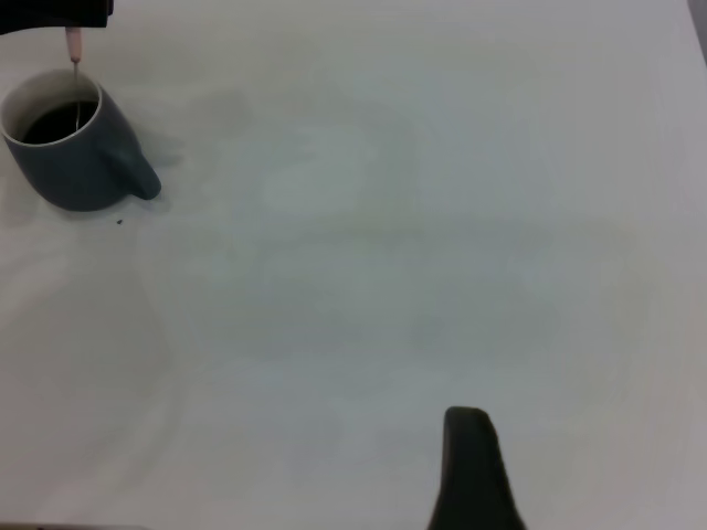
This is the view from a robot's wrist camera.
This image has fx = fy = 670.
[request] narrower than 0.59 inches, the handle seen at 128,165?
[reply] No
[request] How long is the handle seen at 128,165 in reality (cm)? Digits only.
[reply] 5
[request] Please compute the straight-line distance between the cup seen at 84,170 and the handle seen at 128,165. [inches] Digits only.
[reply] 1
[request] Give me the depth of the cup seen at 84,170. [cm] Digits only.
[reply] 48
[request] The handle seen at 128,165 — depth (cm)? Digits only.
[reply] 48
